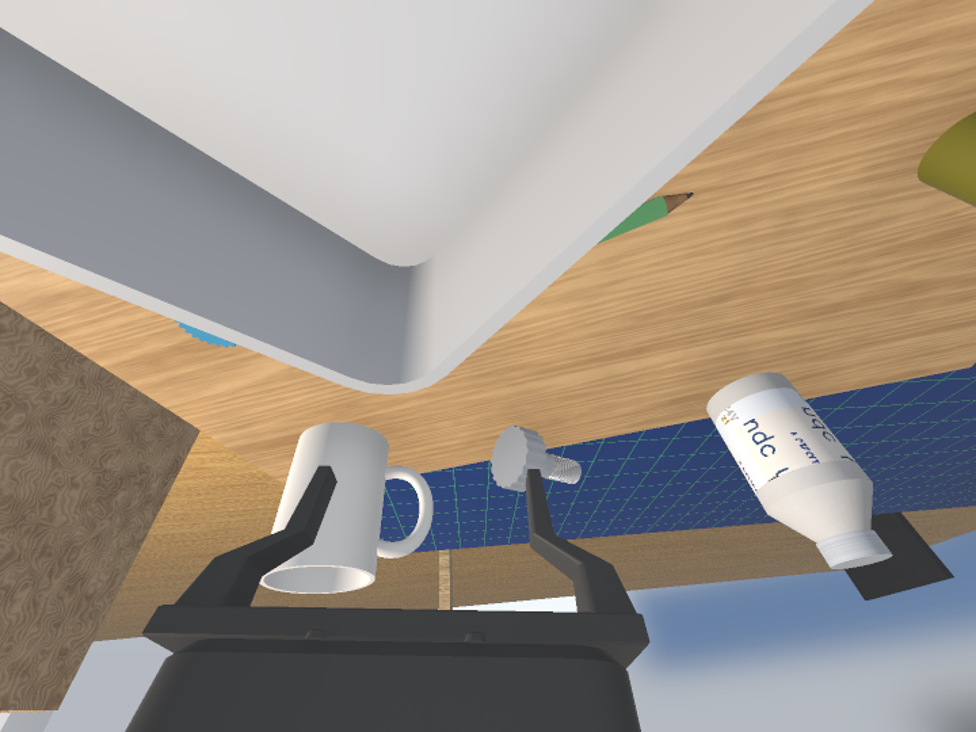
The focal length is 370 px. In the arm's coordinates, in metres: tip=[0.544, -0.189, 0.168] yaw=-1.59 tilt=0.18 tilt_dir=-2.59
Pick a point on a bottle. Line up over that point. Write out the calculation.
Bottle: pixel (799, 468)
Spot straight below the gripper: (434, 288)
Offset right in the image: about 0.217 m
Offset up in the image: about -0.094 m
Image right, in the arm's axes = (cos(yaw), sin(yaw)) = (cos(-1.59), sin(-1.59)) = (-0.019, -1.000)
Image up, in the arm's axes = (-sin(yaw), cos(yaw)) = (1.000, -0.019)
Move = offset right * image right + offset up * image up = 0.217 * (-0.019, -1.000) + (-0.094) * (1.000, -0.019) = (-0.098, -0.215) m
New position = tip + move = (0.544, -0.189) + (-0.098, -0.215) = (0.446, -0.404) m
Distance to move = sqrt((-0.098)^2 + (-0.215)^2) = 0.236 m
Lined up before the move (within 0.02 m)? 0.236 >= 0.02, so no
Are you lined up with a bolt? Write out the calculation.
Bolt: pixel (527, 454)
Spot straight below the gripper: (434, 288)
Offset right in the image: about 0.055 m
Offset up in the image: about -0.123 m
Image right, in the arm's axes = (cos(yaw), sin(yaw)) = (cos(-1.59), sin(-1.59)) = (-0.019, -1.000)
Image up, in the arm's axes = (-sin(yaw), cos(yaw)) = (1.000, -0.019)
Move = offset right * image right + offset up * image up = 0.055 * (-0.019, -1.000) + (-0.123) * (1.000, -0.019) = (-0.124, -0.053) m
New position = tip + move = (0.544, -0.189) + (-0.124, -0.053) = (0.420, -0.242) m
Distance to move = sqrt((-0.124)^2 + (-0.053)^2) = 0.135 m
Lined up (within 0.02 m)? 0.135 >= 0.02, so no
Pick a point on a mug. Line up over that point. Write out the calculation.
Mug: pixel (346, 511)
Spot straight below the gripper: (434, 288)
Offset right in the image: about -0.067 m
Offset up in the image: about -0.120 m
Image right, in the arm's axes = (cos(yaw), sin(yaw)) = (cos(-1.59), sin(-1.59)) = (-0.019, -1.000)
Image up, in the arm's axes = (-sin(yaw), cos(yaw)) = (1.000, -0.019)
Move = offset right * image right + offset up * image up = -0.067 * (-0.019, -1.000) + (-0.120) * (1.000, -0.019) = (-0.119, 0.069) m
New position = tip + move = (0.544, -0.189) + (-0.119, 0.069) = (0.425, -0.120) m
Distance to move = sqrt((-0.119)^2 + 0.069^2) = 0.138 m
Lined up before the move (within 0.02 m)? 0.138 >= 0.02, so no
